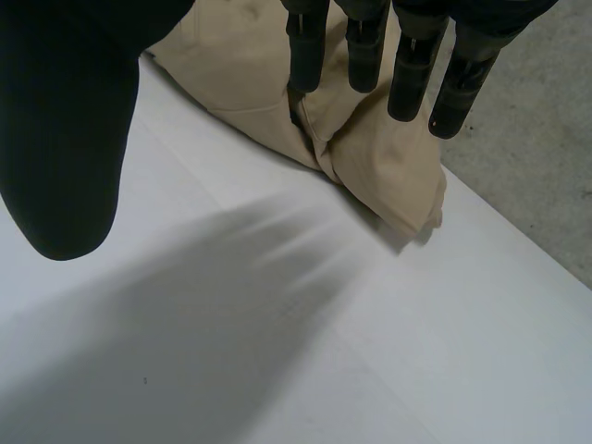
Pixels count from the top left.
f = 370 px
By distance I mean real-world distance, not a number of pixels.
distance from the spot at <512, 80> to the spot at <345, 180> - 43.7 centimeters
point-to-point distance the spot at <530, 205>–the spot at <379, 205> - 44.0 centimeters
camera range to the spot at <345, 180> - 32.9 centimeters
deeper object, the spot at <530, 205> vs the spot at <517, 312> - The spot at <530, 205>
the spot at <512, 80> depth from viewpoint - 57.9 centimeters
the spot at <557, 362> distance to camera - 32.6 centimeters
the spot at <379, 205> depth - 31.2 centimeters
